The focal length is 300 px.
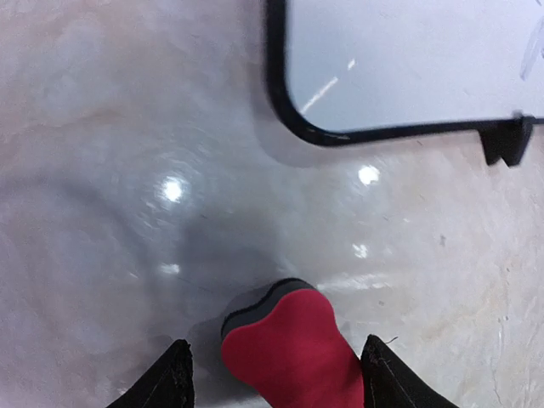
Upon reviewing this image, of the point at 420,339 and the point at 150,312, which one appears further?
the point at 420,339

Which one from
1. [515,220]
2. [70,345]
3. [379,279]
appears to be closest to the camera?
[70,345]

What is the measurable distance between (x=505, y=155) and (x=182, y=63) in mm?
170

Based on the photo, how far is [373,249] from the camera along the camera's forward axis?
4.77 inches

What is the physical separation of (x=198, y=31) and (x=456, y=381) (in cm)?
22.5

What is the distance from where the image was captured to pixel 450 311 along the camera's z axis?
0.429 ft

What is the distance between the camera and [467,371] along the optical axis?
5.24 inches

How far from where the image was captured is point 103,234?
0.096 meters

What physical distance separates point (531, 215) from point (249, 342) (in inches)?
8.12

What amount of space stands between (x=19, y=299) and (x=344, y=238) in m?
0.135

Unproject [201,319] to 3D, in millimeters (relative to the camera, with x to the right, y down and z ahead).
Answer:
(-26, 42, 102)

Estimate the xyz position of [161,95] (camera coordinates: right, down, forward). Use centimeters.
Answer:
(-4.3, -4.2, 10.5)

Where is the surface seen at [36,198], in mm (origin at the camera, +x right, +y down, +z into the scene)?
(-90, -2, 90)

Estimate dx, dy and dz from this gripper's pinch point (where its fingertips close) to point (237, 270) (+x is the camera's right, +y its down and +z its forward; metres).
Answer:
(-0.014, -0.027, 0.013)

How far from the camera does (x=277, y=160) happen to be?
0.114 meters

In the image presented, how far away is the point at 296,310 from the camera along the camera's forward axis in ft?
0.299

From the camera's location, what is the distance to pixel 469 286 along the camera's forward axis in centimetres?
13.5

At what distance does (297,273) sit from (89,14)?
14.6 centimetres

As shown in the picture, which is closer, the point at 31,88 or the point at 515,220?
the point at 31,88

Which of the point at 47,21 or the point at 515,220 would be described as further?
the point at 515,220

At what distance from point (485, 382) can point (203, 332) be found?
0.183m

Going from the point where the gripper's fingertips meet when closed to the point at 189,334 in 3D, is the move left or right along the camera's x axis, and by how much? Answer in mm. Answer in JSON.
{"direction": "left", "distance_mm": 32}

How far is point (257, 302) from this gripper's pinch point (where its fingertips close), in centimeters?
2.1

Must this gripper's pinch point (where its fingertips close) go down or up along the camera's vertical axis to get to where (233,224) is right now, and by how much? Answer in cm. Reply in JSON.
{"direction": "up", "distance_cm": 4.3}

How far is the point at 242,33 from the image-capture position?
0.377ft

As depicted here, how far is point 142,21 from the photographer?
0.104 metres

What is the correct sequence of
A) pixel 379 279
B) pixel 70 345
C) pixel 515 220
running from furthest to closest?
pixel 515 220 → pixel 379 279 → pixel 70 345
